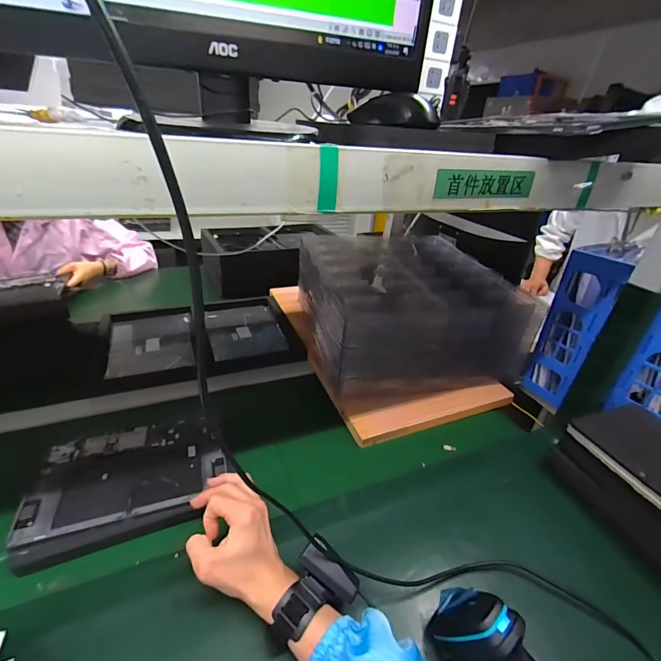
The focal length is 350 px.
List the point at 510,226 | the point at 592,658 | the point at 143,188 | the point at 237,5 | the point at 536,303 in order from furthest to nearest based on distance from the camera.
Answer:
the point at 510,226, the point at 536,303, the point at 592,658, the point at 237,5, the point at 143,188

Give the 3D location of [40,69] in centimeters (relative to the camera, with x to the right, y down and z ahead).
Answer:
(-31.7, -28.5, 38.5)

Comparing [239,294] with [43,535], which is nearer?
[43,535]

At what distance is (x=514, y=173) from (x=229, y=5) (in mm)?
310

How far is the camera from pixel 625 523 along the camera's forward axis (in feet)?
1.578

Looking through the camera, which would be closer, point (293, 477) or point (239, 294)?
point (293, 477)

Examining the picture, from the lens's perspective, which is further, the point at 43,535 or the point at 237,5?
the point at 43,535

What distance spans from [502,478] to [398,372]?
0.795 feet

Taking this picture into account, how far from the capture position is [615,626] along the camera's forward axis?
412 millimetres

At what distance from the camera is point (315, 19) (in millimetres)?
350

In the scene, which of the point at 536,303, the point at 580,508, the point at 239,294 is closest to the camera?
the point at 580,508

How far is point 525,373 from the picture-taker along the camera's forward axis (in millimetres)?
797

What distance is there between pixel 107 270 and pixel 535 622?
4.154ft

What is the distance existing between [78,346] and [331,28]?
756 mm

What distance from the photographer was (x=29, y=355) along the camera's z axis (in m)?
0.707

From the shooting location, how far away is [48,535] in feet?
1.403

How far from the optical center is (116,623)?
1.254 feet

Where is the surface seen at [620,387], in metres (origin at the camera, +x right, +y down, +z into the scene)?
(0.517, 0.102, 0.628)

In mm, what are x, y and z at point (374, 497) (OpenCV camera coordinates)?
(65, 248, 524)

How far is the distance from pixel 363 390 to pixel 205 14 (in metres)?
0.564

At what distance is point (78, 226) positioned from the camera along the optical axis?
3.600 feet

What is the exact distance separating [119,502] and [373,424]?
0.399 m

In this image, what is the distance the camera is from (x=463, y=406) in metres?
0.662
